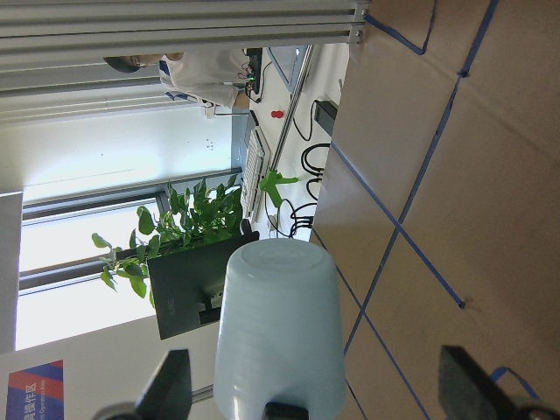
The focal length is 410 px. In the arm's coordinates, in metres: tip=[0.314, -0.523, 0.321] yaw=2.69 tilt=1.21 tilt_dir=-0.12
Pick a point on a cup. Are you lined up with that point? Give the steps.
Cup: pixel (280, 328)
Spot straight below the gripper: right of the picture
Offset right in the picture: about -0.046 m
Offset up in the picture: about -0.024 m
Picture right, in the arm's axes = (cos(yaw), sin(yaw)) = (cos(2.69), sin(2.69)) = (-0.900, 0.436)
Picture up, in the arm's axes = (-sin(yaw), cos(yaw)) = (-0.436, -0.900)
Move = offset right * picture right + offset up * picture up = -0.046 * (-0.900, 0.436) + (-0.024) * (-0.436, -0.900) = (0.052, 0.002) m
Target = tip + move = (0.314, -0.523) + (0.052, 0.002) = (0.366, -0.521) m
Length of the move = sqrt(0.052^2 + 0.002^2) = 0.052 m
Lined up (within 0.02 m)? 0.052 >= 0.02, so no
